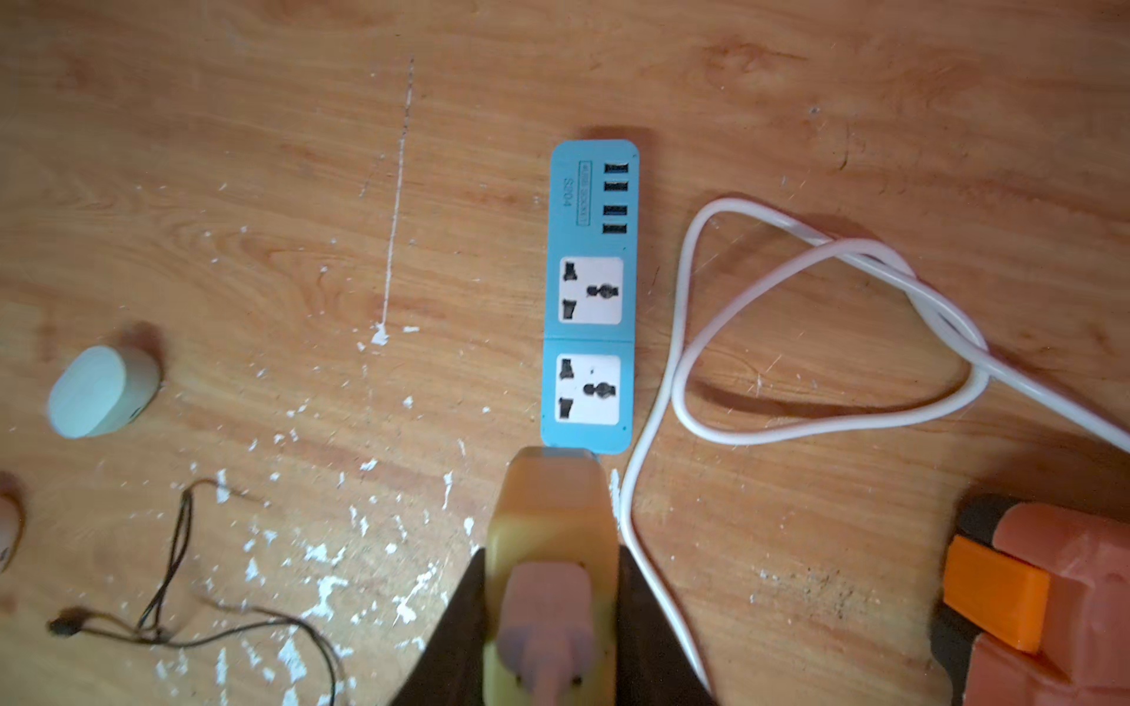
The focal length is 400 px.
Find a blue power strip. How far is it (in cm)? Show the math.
Pixel: (594, 170)
Edge pixels: (546, 295), (636, 297)
Size in the image = √((636 − 546)² + (297 − 295)²) = 90 px
Physical size ≈ 4.8 cm
Depth = focal length × physical size / size in the image = 400 × 4.8 / 90 = 21.3 cm
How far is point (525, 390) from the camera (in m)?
0.245
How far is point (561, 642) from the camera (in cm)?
6.6
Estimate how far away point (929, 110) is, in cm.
23.1
